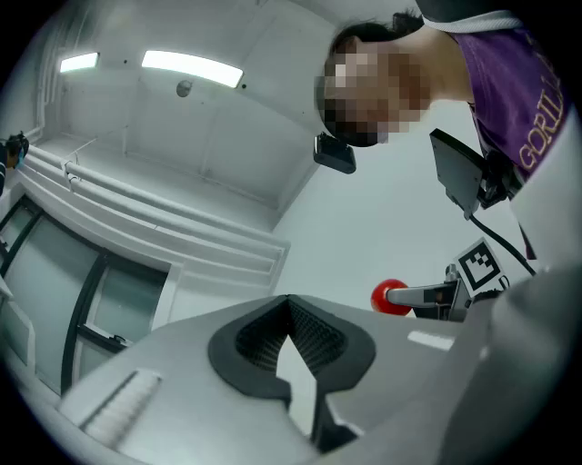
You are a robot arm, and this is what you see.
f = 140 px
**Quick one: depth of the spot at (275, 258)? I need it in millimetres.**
The camera is 1496 millimetres from the spot at (275, 258).

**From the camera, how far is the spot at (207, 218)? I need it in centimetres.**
Maybe 101.4 centimetres.

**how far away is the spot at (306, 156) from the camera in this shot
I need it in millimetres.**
That's 2073 millimetres.

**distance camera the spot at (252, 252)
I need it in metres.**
I'd say 1.396 metres.

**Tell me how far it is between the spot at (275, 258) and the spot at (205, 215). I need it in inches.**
Somewhere around 33.2 inches.

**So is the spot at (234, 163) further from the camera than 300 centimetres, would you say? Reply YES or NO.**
NO

